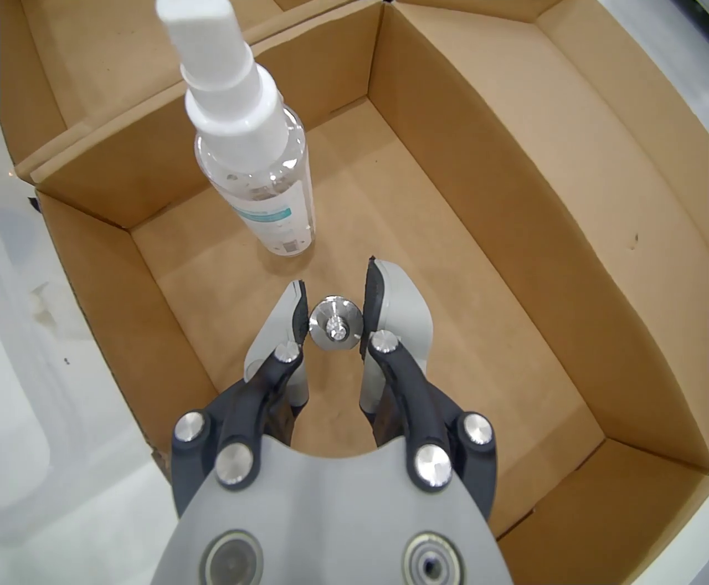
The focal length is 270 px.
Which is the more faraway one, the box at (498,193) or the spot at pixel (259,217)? box at (498,193)
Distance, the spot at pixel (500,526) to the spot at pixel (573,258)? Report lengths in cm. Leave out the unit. 17.4
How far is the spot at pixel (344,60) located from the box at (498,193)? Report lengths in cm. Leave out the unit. 12.5
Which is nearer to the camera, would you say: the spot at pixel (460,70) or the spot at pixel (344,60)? spot at pixel (460,70)
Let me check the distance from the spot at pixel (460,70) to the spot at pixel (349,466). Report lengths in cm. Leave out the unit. 17.8
